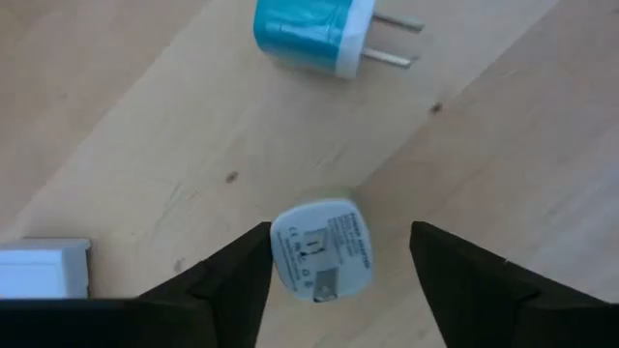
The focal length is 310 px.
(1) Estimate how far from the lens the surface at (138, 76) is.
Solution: 12.8 centimetres
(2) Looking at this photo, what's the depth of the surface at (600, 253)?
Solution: 12.0 centimetres
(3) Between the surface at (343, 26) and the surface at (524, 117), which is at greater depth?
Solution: the surface at (524, 117)
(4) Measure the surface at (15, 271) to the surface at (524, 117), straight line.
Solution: 20.9 centimetres
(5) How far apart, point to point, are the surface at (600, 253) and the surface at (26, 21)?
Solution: 24.8 centimetres
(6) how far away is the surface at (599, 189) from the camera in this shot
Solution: 11.7 centimetres
